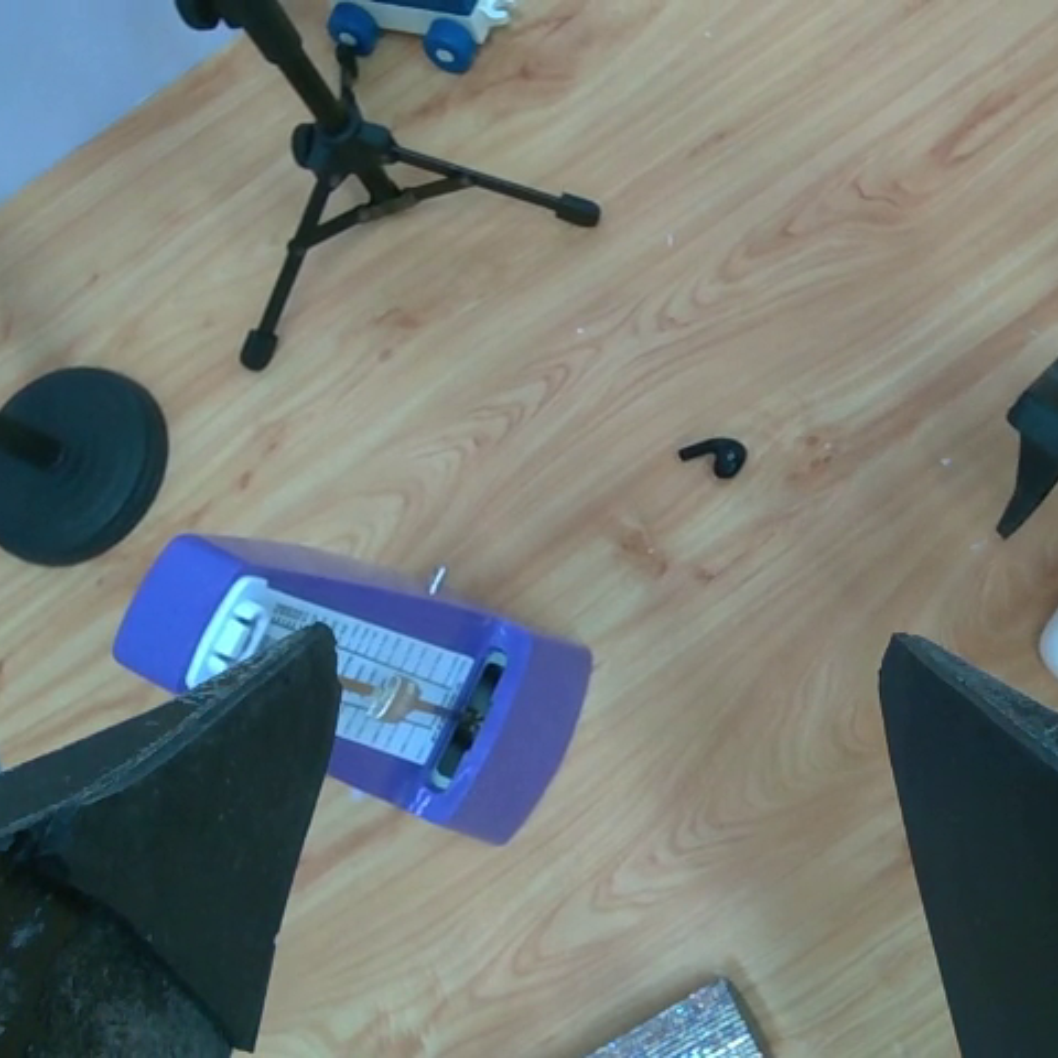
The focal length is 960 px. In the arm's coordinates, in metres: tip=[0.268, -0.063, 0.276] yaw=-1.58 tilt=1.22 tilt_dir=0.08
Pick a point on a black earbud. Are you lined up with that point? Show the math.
Black earbud: at (726, 450)
Where the gripper would land if lowered vertically: (761, 776)
Offset right in the picture ≈ -0.008 m
Offset up in the picture ≈ 0.141 m
Picture right, in the arm's axes = (cos(yaw), sin(yaw)) = (cos(-1.58), sin(-1.58)) = (-0.009, -1.000)
Picture up, in the arm's axes = (-sin(yaw), cos(yaw)) = (1.000, -0.009)
Move = offset right × picture right + offset up × picture up = -0.008 × (-0.009, -1.000) + 0.141 × (1.000, -0.009) = (0.141, 0.007) m
Target = tip + move = (0.268, -0.063) + (0.141, 0.007) = (0.409, -0.056) m
Length of the move = √(0.141² + 0.007²) = 0.141 m
Lined up (within 0.02 m)? 0.141 ≥ 0.02, so no
